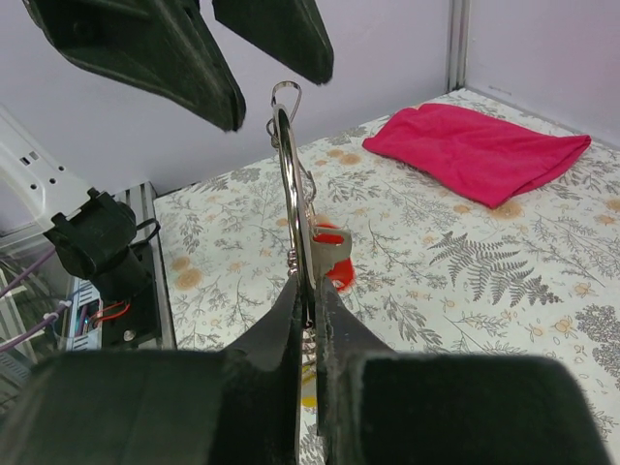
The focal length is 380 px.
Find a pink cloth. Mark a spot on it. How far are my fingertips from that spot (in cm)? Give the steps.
Where the fingertips would meet: at (311, 284), depth ≈ 14.9 cm
Pink cloth: at (491, 160), depth ≈ 59.1 cm
Ahead = object depth - fingertip depth = 59.1 - 14.9 = 44.2 cm
Right of the fingertips ≈ 28.0 cm
Down from the fingertips ≈ -13.9 cm
Straight-line distance = √(ahead² + right² + down²) = √(44.2² + 28.0² + (-13.9)²) = 54.1 cm
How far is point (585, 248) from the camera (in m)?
0.449
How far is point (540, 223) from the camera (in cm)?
49.3
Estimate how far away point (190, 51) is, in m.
0.101
